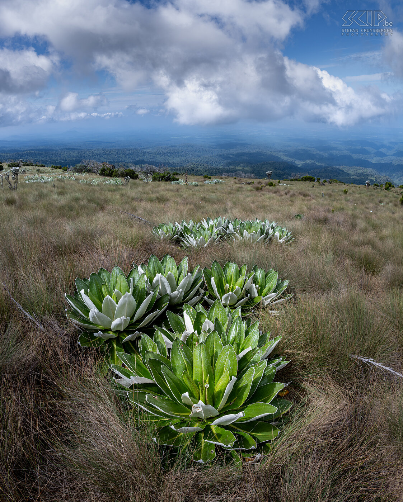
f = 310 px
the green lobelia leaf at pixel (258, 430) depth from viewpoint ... 90.2 centimetres
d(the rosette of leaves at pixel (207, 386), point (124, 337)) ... 44.5 centimetres
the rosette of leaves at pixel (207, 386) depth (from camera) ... 91.9 centimetres
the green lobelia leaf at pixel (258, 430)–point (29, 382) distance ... 73.9 centimetres
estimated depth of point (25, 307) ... 134.2 centimetres
